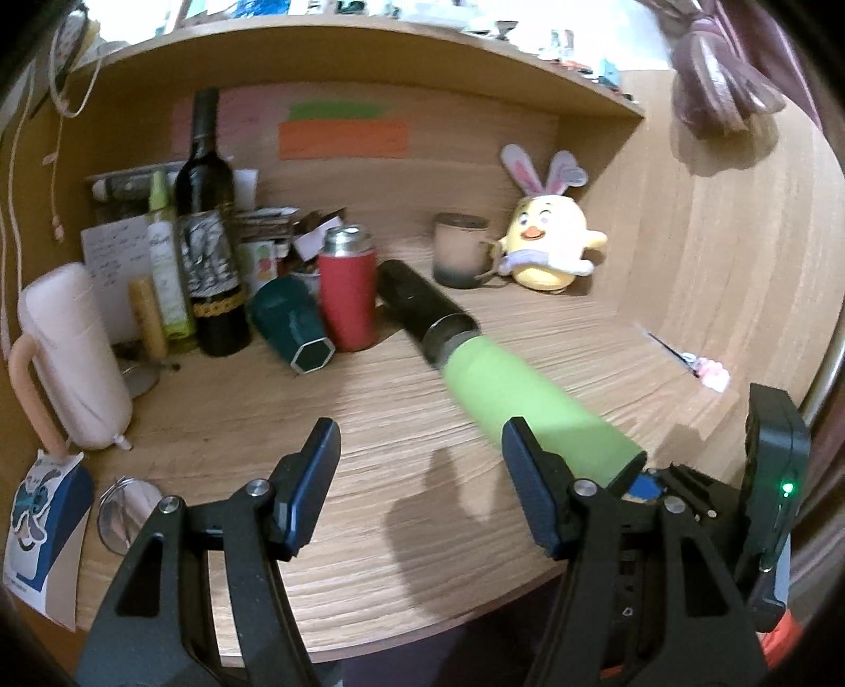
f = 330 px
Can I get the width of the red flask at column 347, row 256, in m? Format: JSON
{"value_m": 0.056}
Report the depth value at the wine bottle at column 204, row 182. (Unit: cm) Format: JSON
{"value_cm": 23.3}
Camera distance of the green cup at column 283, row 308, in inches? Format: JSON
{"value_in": 11.6}
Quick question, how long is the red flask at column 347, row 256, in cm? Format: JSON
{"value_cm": 13.2}
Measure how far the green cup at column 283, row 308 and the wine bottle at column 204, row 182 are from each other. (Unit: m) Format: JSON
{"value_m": 0.157}
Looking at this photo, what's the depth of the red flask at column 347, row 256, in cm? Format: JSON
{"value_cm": 29.3}
